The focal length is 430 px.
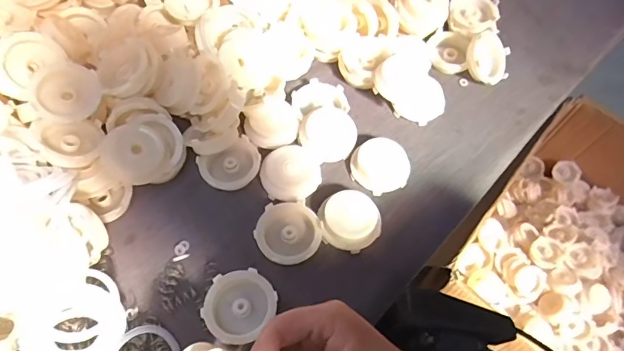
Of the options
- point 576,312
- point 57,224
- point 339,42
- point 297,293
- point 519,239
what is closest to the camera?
point 57,224

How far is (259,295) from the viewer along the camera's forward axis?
341 mm

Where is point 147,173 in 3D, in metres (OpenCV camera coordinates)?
(-0.143, -0.002, 0.376)

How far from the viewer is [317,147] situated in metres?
0.408

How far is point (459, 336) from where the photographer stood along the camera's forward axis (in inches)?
10.72

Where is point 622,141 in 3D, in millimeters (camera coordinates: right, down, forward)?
(613, -67, 852)

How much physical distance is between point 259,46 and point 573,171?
2.784 ft

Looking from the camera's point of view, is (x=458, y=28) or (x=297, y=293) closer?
(x=297, y=293)

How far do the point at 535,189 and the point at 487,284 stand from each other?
27.9 cm

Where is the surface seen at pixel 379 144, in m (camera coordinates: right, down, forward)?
(0.063, -0.028, 0.397)

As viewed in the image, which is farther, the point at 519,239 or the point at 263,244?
the point at 519,239

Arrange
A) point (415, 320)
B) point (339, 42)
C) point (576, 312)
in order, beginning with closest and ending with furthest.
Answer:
point (415, 320), point (339, 42), point (576, 312)

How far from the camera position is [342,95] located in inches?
17.17

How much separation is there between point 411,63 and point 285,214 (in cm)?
20.4

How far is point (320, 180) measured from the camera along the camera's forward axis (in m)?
0.397

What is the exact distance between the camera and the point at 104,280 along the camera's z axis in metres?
0.317

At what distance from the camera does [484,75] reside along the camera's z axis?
0.447 metres

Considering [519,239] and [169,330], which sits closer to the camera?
[169,330]

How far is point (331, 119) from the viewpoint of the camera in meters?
0.414

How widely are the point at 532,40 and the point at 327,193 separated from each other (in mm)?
322

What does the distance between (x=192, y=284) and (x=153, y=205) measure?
8.5 centimetres

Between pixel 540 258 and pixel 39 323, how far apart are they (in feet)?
2.527

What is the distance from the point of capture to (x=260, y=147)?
16.19 inches
